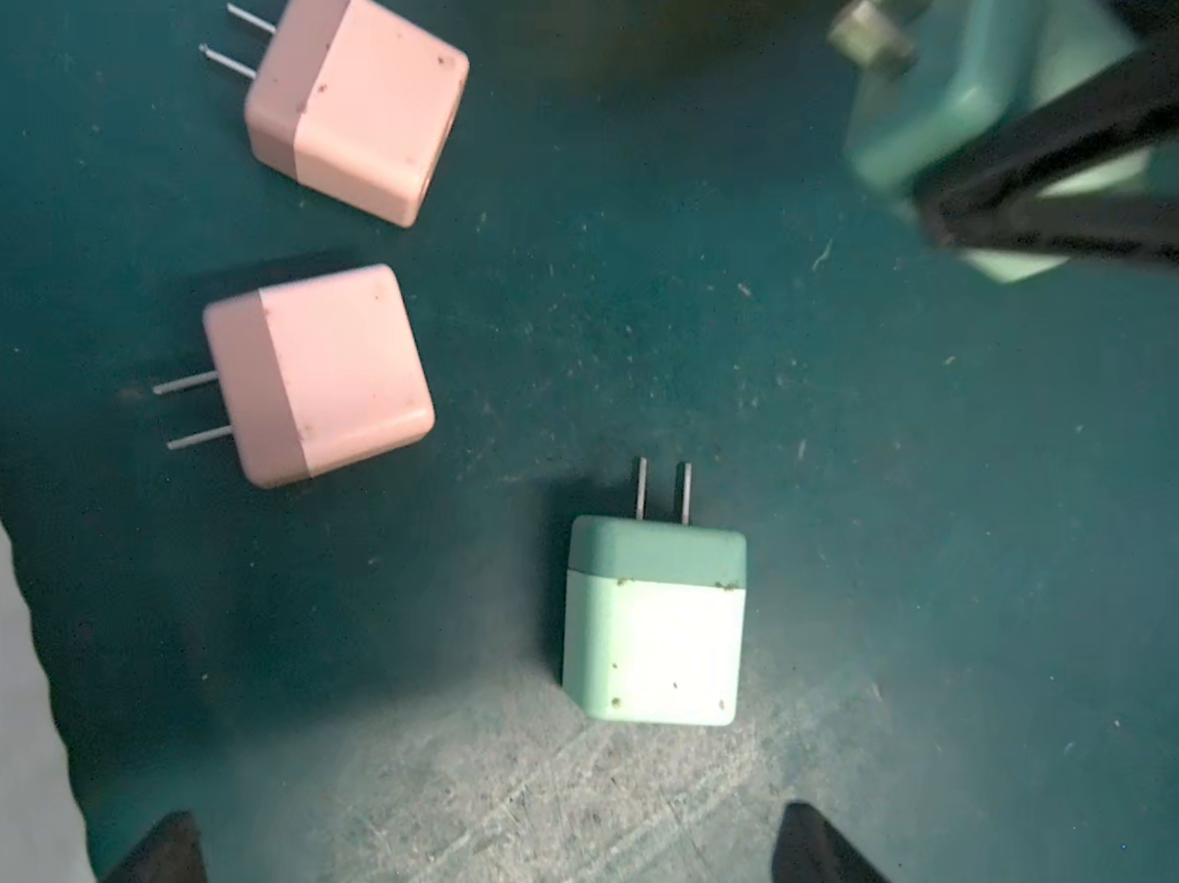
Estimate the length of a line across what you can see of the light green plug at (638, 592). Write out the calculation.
Physical size ≈ 4.3 cm
Edges: (564, 588), (744, 598)
Size in pixels = √((744 − 564)² + (598 − 588)²) = 180 px
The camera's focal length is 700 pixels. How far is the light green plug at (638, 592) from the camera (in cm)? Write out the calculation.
Depth = focal length × physical size ÷ size in pixels = 700 × 4.3 ÷ 180 = 16.7 cm
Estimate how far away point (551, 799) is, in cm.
18.2
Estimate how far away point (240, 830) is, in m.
0.169
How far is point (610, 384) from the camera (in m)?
0.196
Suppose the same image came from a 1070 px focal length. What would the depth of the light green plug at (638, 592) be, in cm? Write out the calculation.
Depth = focal length × physical size ÷ size in pixels = 1070 × 4.3 ÷ 180 = 25.6 cm
